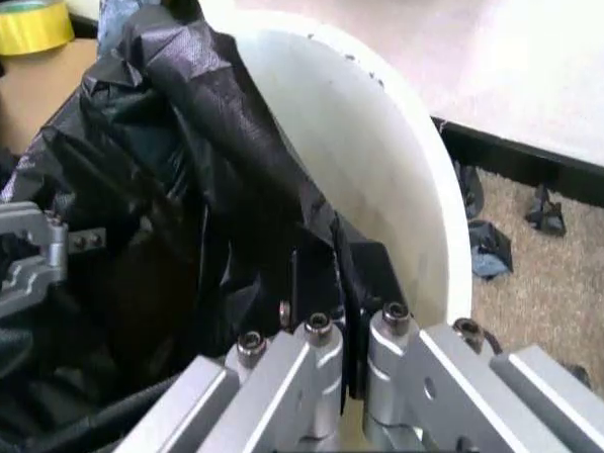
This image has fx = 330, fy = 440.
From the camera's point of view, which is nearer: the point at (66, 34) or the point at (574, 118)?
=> The point at (574, 118).
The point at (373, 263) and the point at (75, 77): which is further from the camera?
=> The point at (75, 77).
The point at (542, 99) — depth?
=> About 38.7 centimetres.
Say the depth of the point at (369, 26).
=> About 41.0 centimetres.
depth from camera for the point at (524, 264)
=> About 44.1 centimetres.
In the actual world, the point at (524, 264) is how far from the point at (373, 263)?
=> About 43.1 centimetres.
